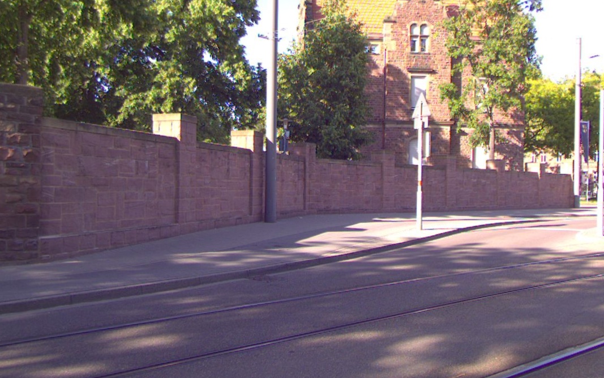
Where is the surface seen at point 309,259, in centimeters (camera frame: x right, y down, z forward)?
(13, 127, 1048)

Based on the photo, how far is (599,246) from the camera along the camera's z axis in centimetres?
1393

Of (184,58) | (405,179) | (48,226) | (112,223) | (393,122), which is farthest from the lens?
(393,122)

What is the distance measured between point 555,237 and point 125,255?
11342 millimetres

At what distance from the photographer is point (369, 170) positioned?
950 inches

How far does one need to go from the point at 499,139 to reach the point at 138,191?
38955 millimetres

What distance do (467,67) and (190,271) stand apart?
40596 mm

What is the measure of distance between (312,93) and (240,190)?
13.7m

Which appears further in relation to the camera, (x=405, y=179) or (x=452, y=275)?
(x=405, y=179)

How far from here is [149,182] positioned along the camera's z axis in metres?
11.8

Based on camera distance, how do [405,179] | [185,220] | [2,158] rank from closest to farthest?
[2,158], [185,220], [405,179]

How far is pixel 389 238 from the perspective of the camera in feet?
44.5

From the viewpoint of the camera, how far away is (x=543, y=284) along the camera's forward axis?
860 cm

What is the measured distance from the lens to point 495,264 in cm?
1064

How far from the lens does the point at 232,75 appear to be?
36.8m

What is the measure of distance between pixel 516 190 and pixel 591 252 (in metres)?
21.2

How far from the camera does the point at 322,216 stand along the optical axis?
733 inches

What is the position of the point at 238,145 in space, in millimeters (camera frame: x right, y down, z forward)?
(-1852, -1206, 15966)

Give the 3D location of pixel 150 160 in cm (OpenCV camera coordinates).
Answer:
(-329, -59, 1190)

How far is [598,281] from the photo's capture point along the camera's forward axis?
8926 mm

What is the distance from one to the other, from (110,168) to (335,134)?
15.9 m

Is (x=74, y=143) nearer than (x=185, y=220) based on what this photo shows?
Yes

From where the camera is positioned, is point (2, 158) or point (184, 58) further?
point (184, 58)
